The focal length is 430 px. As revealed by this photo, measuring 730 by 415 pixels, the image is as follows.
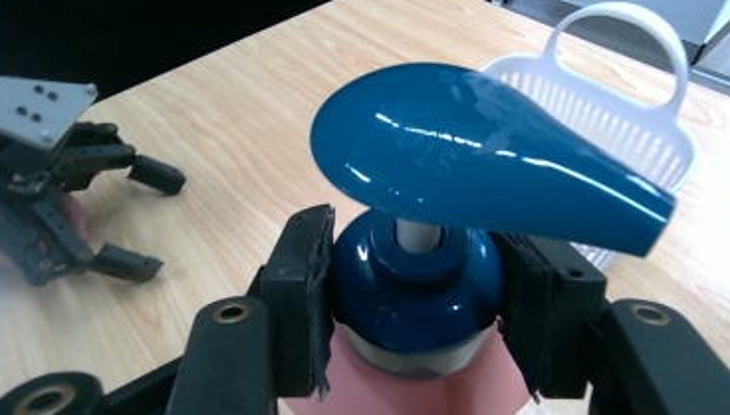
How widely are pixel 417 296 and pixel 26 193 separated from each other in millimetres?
288

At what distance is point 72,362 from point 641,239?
0.329 m

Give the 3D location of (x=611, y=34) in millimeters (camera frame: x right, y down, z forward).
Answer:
(910, -636, 1568)

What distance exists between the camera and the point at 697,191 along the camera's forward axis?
323mm

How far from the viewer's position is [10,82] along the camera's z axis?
245mm

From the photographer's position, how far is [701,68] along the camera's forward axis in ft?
4.654

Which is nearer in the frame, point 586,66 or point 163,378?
point 163,378

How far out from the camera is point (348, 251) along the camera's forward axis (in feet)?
0.289

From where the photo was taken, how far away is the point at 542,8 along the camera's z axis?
1748mm

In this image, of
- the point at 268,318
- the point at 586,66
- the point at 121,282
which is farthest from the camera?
the point at 586,66

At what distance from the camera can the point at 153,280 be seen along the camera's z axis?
1.030 feet

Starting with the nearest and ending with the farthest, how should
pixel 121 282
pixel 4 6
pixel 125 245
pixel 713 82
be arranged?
pixel 121 282
pixel 125 245
pixel 4 6
pixel 713 82

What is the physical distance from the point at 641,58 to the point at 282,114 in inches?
62.00

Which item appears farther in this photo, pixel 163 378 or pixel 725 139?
pixel 725 139

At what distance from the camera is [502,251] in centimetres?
9.0

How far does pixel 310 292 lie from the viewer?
74 mm

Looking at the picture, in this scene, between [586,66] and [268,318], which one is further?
[586,66]

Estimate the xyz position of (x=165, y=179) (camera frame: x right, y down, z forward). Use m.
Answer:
(-0.161, -0.022, 0.353)

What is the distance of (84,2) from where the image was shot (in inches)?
40.27

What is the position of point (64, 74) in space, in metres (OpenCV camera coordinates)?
(-0.742, -0.329, 1.079)

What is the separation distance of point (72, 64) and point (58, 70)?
3.4 cm

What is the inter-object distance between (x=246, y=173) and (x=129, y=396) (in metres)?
0.329

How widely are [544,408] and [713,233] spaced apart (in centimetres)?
18.5
